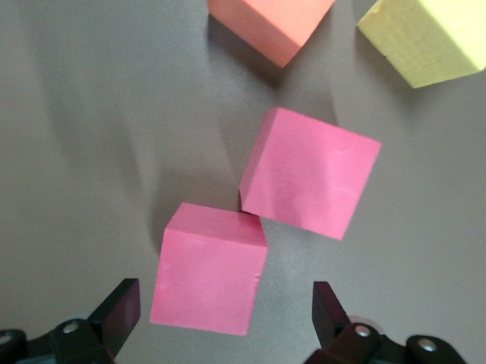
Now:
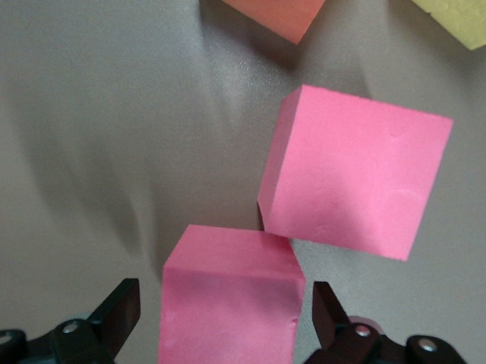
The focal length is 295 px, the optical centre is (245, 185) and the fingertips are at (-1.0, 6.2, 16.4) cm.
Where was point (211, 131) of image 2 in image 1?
[208, 129]
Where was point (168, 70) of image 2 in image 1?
[178, 77]
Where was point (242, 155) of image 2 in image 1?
[230, 151]
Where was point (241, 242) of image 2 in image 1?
[222, 218]
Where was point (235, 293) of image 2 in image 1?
[216, 254]
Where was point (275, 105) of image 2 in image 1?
[260, 114]
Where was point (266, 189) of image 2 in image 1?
[246, 179]
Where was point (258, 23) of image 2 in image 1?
[254, 48]
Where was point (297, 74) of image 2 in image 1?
[280, 91]
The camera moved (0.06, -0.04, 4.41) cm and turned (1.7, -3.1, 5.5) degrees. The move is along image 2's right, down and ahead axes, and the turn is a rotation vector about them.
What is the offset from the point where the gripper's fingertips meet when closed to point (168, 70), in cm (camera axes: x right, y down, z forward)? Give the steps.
Match in image 1: (178, 77)
Lens distortion: small
Corrected for the turn = (178, 77) rotated by (-1.7, 3.1, -5.5) degrees = (186, 94)
Parallax in y = 94 − 70 = 24 px
Pixels from centre = 94 − 185 = -91 px
Depth = (focal length × move down − pixels from centre × move ahead) ÷ parallax = (295 × (-0.04) − (-91) × 4.41) ÷ 24 = (-11.8 − (-401.31)) ÷ 24 = 389.51 ÷ 24 = 16.2 cm
Right of the camera = (x − centre x) × depth ÷ focal length = (168 − 245) × 16.2 ÷ 295 = -4.2 cm
Down from the camera = (y − centre y) × depth ÷ focal length = (70 − 185) × 16.2 ÷ 295 = -6.3 cm
From the fingertips = (right, down, depth) − fingertips = (-4.2, -6.3, 16.2) − (-1.0, 6.2, 16.4) = (-3.2, -12.5, -0.2) cm
Between the fingers? no
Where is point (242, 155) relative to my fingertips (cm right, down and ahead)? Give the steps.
Match in image 1: (230, 151)
Lens distortion: small
Corrected for the turn = (230, 151) rotated by (-1.7, 3.1, -5.5) degrees = (243, 161)
Parallax in y = 161 − 155 = 6 px, too small to triangulate
Depth ≈ 17.2 cm
Right of the camera = (x − centre x) × depth ÷ focal length = (242 − 245) × 17.2 ÷ 295 = -0.2 cm
Down from the camera = (y − centre y) × depth ÷ focal length = (155 − 185) × 17.2 ÷ 295 = -1.7 cm
From the fingertips = (right, down, depth) − fingertips = (-0.2, -1.7, 17.2) − (-1.0, 6.2, 16.4) = (0.8, -7.9, 0.8) cm
Between the fingers? no
